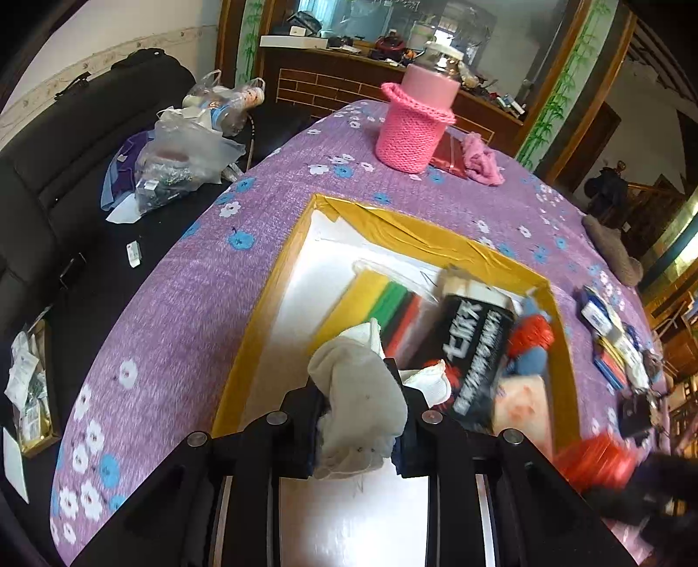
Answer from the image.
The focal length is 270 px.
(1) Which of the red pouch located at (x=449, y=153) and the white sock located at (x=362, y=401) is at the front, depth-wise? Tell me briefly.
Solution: It looks like the white sock is nearer.
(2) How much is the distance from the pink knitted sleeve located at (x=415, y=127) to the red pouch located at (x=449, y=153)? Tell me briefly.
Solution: That's roughly 5.6 inches.
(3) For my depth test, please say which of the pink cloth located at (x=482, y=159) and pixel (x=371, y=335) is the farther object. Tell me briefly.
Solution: the pink cloth located at (x=482, y=159)
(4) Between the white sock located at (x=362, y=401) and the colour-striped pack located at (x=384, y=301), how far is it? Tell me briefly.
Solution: Looks like 4.1 inches.
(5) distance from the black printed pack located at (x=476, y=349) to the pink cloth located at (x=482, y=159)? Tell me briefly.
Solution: Approximately 14.8 inches.
